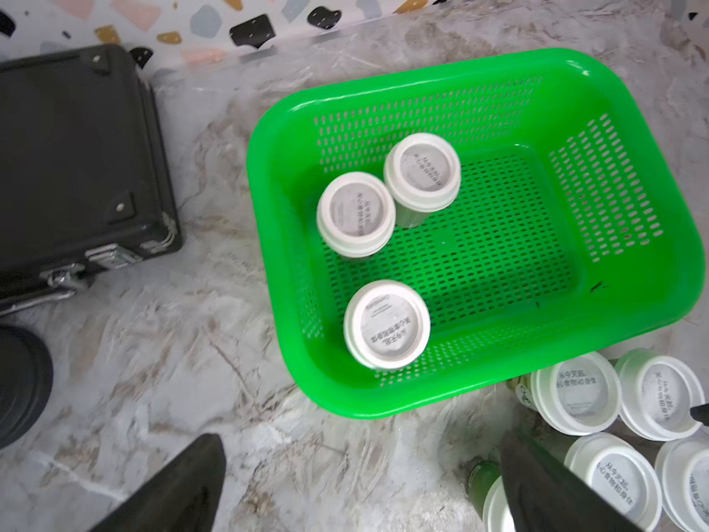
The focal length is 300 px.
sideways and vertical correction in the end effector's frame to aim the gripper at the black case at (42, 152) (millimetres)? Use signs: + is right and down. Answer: (-293, -59)
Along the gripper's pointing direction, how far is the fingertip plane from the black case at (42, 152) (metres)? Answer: 0.230
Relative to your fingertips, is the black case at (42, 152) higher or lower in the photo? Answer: higher
